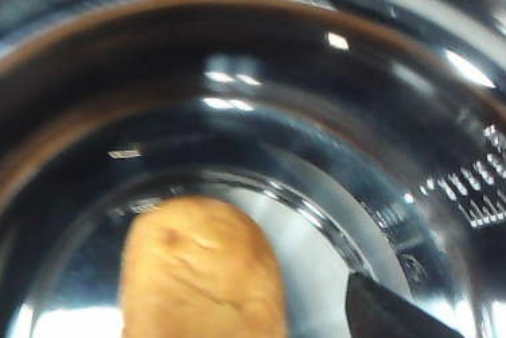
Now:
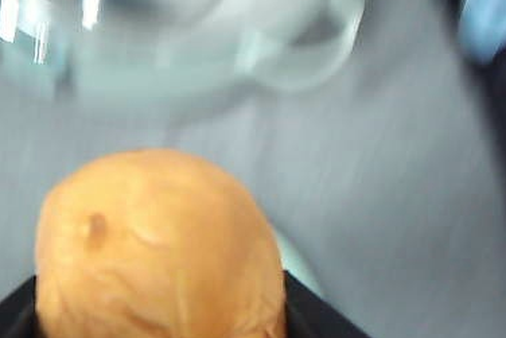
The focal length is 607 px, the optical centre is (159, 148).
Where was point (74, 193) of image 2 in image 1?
moved
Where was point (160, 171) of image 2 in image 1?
moved
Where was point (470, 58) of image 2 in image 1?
out of view
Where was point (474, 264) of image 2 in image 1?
out of view
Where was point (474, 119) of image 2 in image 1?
out of view
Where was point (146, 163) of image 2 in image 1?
moved
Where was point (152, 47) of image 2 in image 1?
out of view
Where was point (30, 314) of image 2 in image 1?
on the gripper
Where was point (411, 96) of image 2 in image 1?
out of view
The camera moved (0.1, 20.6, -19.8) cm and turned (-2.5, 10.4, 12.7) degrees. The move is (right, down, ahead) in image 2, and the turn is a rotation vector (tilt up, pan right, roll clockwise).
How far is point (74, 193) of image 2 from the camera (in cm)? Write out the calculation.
Match in image 1: it moved, so can't triangulate
Depth by eye ≈ 11.7 cm
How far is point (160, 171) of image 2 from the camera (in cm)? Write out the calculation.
Match in image 1: it moved, so can't triangulate
Depth by eye ≈ 11.8 cm
